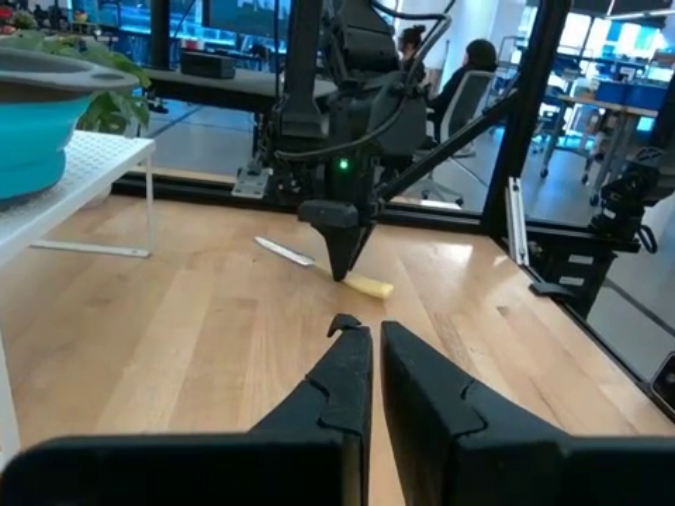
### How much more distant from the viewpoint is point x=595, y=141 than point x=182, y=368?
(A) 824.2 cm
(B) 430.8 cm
B

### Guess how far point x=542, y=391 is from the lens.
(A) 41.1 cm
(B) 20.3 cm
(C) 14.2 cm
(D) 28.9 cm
A

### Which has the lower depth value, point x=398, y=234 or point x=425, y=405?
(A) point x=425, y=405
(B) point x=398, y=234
A

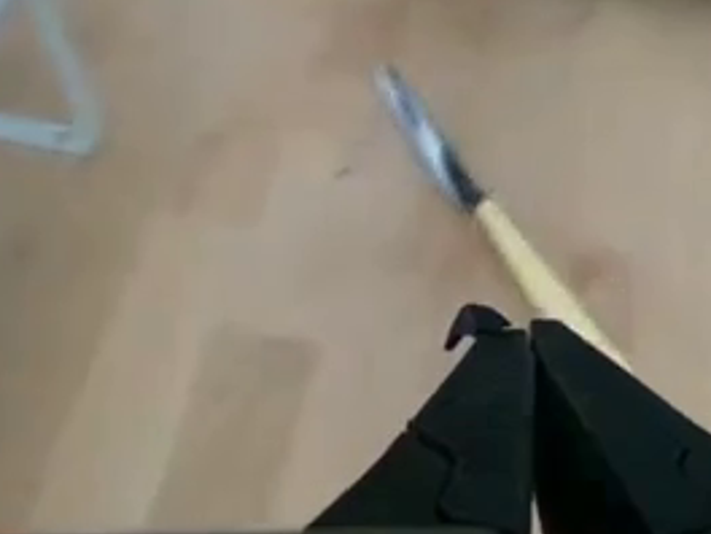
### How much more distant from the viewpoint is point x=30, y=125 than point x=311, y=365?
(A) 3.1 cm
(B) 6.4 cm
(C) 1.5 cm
B

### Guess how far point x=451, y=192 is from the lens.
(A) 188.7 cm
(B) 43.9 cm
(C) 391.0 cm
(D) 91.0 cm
B

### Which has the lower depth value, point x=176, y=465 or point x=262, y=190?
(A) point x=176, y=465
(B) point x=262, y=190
A

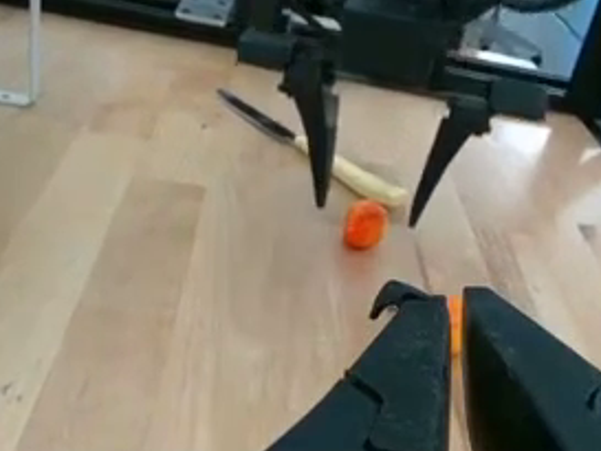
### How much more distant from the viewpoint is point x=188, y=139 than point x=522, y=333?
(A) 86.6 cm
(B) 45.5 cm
B

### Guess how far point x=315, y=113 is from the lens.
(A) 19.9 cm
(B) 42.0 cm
B

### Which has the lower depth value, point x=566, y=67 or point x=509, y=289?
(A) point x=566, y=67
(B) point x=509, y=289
B

